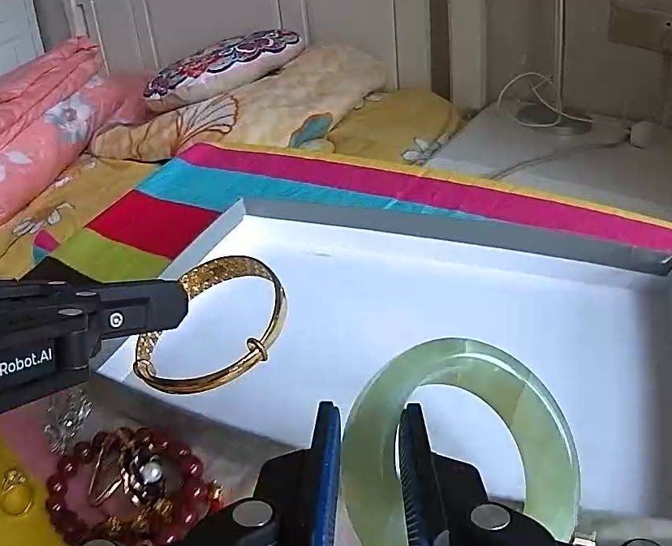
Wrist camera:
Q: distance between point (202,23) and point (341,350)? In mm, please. 1363
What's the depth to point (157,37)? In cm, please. 142.8
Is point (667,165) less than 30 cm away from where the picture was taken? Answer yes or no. No.
